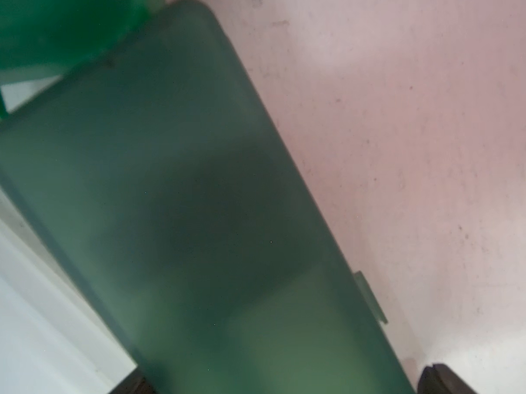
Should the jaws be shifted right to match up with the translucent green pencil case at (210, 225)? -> no
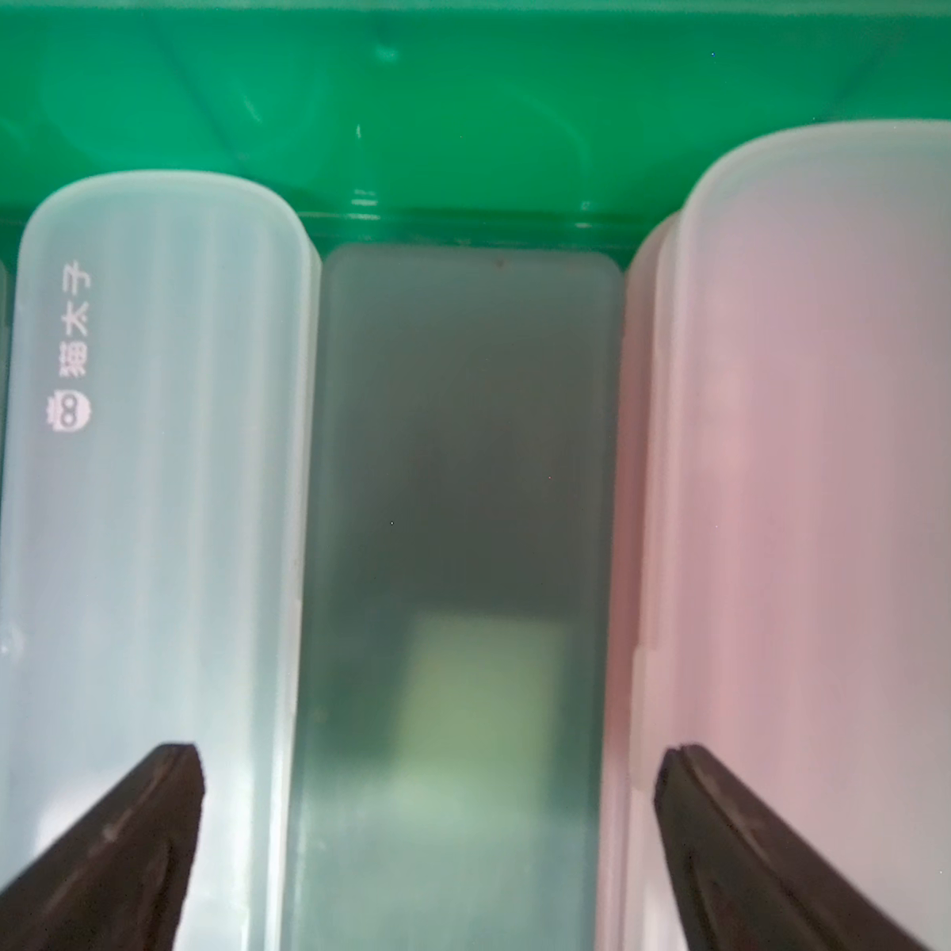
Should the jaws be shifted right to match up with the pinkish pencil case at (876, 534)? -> yes
